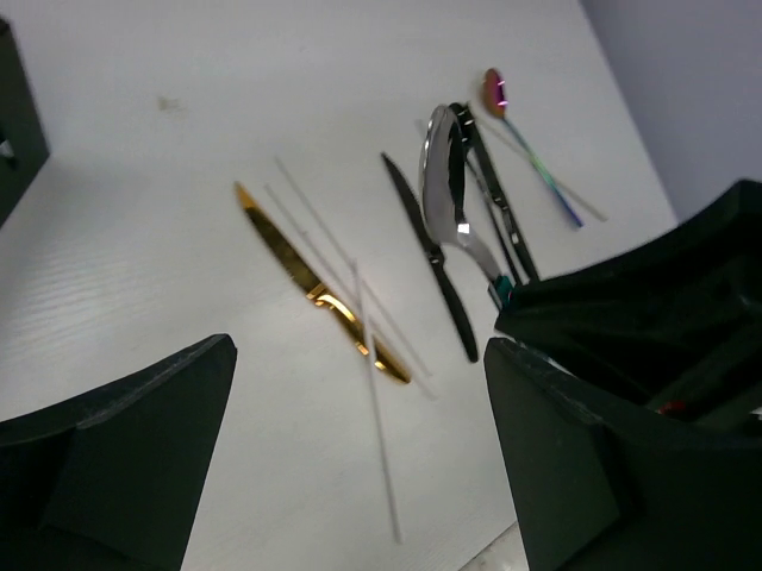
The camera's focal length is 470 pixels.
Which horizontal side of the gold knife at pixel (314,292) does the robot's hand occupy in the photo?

right

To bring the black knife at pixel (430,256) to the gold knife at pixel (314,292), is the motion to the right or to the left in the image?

left

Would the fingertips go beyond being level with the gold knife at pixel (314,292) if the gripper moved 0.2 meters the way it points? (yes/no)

yes

